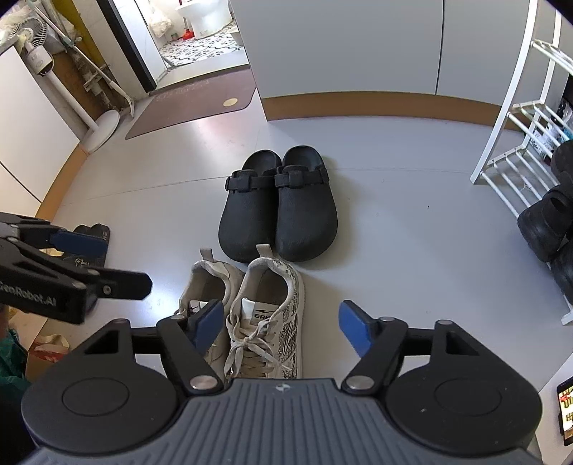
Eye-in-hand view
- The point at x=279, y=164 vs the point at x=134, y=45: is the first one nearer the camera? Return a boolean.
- True
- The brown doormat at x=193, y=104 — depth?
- The brown doormat at x=193, y=104 lies at roughly 0.929 m from the camera.
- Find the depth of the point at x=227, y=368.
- The point at x=227, y=368 sits 0.337 m from the camera.
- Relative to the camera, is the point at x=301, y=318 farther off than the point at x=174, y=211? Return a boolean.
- False
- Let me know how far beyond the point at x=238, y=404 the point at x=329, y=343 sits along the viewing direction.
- From the camera, the point at x=329, y=343 is more distant than the point at x=238, y=404 by 0.374 m.
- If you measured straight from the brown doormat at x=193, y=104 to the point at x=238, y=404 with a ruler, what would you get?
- The real-world distance between the brown doormat at x=193, y=104 and the point at x=238, y=404 is approximately 1.123 m.
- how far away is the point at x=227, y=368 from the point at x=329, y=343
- The segment joining the point at x=329, y=343 and the point at x=227, y=368 has a length of 0.178 m.
